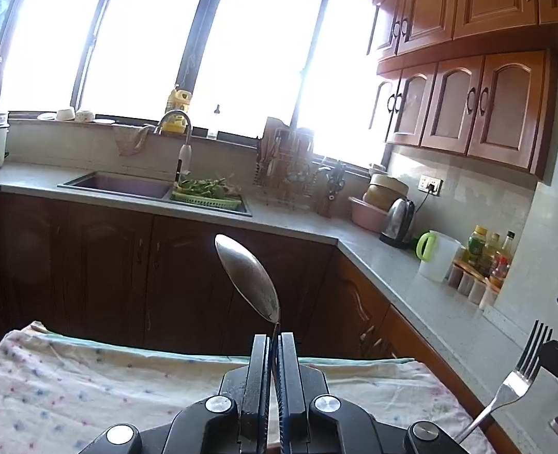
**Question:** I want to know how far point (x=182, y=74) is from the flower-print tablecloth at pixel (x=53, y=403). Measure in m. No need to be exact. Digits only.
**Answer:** 1.7

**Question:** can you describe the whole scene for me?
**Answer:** it's a kitchen with dark reddish-brown wooden cabinets, a long counter with a sink, and bright windows behind it. a kettle, bottles and jars sit along the right-hand counter. in front there's a table with a pale patterned cloth, with the black gripper, a spoon and a fork in the foreground.

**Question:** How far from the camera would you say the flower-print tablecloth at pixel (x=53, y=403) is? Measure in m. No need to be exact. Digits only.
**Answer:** 0.3

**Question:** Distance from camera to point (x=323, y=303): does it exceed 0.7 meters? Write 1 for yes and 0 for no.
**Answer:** 1

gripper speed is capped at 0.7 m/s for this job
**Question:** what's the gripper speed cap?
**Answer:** 0.7 m/s

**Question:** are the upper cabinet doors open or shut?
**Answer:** the upper cabinet doors are shut.

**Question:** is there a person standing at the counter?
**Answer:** no, nobody's there

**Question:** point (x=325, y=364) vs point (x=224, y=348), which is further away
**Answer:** point (x=224, y=348)

